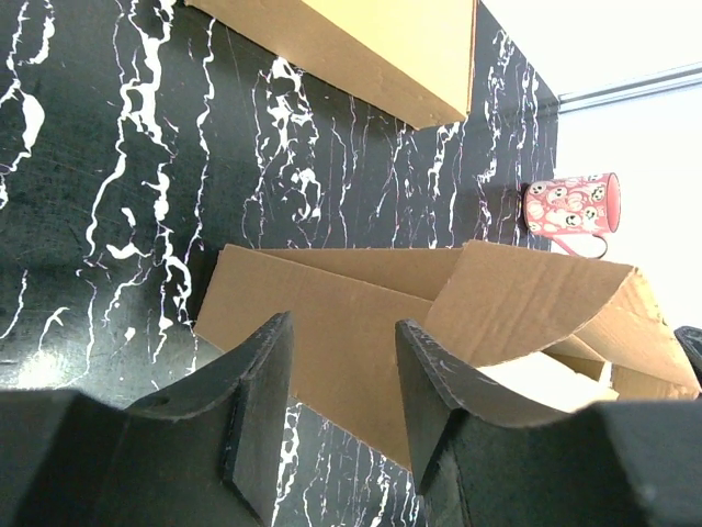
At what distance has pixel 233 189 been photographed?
295 millimetres

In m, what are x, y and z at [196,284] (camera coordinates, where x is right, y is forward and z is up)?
(-0.101, 0.278, -0.011)

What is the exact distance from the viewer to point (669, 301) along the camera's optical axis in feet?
2.27

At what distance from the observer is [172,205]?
0.870 ft

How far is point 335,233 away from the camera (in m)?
0.37

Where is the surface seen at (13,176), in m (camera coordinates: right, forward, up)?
(-0.166, 0.207, 0.045)

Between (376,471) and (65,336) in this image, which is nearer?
(65,336)

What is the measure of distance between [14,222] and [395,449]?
20.9 cm

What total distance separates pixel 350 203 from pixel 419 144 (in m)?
0.13

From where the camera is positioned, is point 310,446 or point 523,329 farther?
point 310,446

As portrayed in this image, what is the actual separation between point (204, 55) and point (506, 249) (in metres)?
0.24

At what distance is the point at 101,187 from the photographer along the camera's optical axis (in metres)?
0.23

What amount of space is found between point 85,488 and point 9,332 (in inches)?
8.81

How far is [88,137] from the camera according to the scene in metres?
0.23

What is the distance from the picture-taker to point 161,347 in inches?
10.31

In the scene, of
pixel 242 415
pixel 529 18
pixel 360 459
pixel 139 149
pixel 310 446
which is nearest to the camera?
pixel 242 415

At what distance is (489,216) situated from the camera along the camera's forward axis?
0.58 meters

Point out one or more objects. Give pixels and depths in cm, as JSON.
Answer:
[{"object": "pink patterned mug", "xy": [570, 205], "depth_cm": 61.5}]
